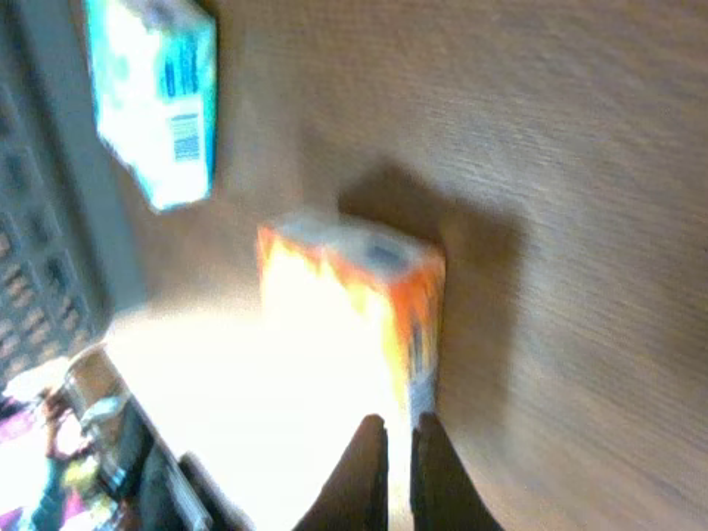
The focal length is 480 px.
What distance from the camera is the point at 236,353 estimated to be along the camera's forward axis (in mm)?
277

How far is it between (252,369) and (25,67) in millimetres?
236

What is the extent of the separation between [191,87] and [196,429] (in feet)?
1.133

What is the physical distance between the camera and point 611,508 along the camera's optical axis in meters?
0.104

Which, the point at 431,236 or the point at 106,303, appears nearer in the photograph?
the point at 431,236

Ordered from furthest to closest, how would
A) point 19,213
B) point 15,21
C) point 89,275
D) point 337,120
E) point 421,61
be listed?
point 89,275 > point 19,213 > point 15,21 > point 337,120 > point 421,61

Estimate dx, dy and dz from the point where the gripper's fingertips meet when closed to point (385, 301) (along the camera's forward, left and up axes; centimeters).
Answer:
(1.5, 0.0, 2.6)

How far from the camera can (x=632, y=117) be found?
0.076 meters

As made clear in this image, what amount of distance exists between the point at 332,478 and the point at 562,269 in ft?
0.199

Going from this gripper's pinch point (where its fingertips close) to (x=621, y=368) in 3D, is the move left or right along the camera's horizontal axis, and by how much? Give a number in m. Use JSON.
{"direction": "right", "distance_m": 0.046}

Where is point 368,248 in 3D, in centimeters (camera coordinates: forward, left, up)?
(12.7, -0.4, 0.4)

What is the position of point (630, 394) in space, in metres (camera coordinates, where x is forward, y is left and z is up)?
(0.092, -0.056, -0.026)

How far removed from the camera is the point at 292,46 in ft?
0.467

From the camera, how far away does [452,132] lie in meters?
0.106

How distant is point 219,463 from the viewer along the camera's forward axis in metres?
0.416

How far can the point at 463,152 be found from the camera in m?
0.106

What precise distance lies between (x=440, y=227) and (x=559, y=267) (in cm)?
3.3

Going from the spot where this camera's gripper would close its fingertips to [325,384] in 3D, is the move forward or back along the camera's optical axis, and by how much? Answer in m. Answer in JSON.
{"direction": "forward", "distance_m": 0.051}

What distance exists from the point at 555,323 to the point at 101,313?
386 millimetres

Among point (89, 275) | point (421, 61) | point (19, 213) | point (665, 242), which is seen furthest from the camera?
point (89, 275)

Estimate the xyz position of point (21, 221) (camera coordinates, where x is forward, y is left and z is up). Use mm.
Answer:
(338, 222, 29)

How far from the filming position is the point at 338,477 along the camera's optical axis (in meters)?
0.069

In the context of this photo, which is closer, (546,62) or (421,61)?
(546,62)

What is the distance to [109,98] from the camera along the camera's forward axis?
19.9 centimetres

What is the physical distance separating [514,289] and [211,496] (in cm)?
45.4

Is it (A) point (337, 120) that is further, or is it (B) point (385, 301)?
(A) point (337, 120)

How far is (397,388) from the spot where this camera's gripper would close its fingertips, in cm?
2.7
